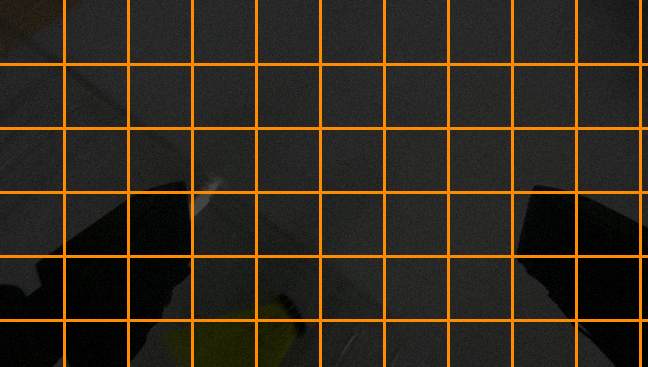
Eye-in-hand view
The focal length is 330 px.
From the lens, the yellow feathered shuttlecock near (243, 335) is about 176 mm away.
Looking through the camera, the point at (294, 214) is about 229 mm away.
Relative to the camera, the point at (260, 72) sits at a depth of 255 mm.
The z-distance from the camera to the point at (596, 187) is 258 mm.
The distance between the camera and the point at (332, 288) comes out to 219 mm.
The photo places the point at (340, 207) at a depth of 233 mm.
